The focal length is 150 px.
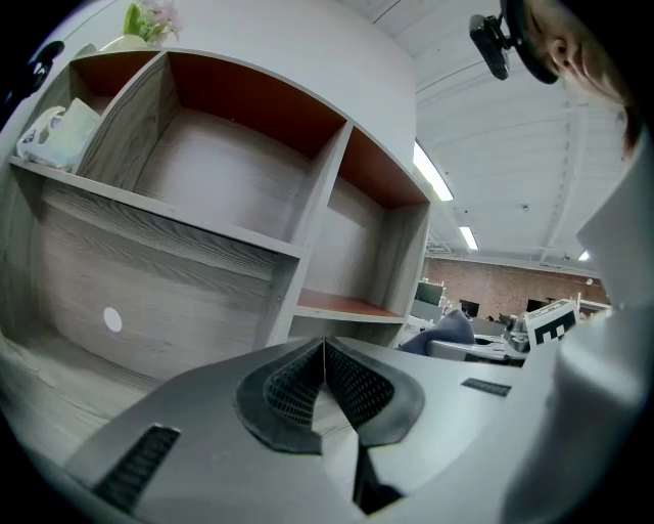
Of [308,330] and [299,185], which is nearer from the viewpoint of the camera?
[299,185]

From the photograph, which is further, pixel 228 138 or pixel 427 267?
pixel 427 267

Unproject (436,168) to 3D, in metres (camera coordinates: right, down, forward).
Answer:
(1.261, -1.044, 1.315)

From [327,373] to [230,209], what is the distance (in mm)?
273

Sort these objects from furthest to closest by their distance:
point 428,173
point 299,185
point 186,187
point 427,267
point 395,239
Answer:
1. point 427,267
2. point 428,173
3. point 395,239
4. point 299,185
5. point 186,187

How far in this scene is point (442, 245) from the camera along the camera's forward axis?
3.520 m

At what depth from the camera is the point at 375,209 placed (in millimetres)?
391

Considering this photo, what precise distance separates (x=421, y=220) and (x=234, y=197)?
15.23 inches

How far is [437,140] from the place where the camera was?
4.097 feet

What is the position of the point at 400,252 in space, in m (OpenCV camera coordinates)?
(0.185, -0.025, 0.345)

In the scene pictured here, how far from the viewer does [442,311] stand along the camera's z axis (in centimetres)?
169.9

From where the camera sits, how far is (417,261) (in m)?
0.300

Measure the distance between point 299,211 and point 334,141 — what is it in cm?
11.8

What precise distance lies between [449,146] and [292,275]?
231.3cm

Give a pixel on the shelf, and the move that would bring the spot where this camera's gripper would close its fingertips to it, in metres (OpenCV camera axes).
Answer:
(255,204), offset (-0.127, -0.158, 0.144)

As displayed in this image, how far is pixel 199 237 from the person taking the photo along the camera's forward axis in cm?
20.4

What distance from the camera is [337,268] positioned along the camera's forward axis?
13.87 inches

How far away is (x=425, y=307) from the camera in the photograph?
73.09 inches

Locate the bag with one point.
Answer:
(57, 134)
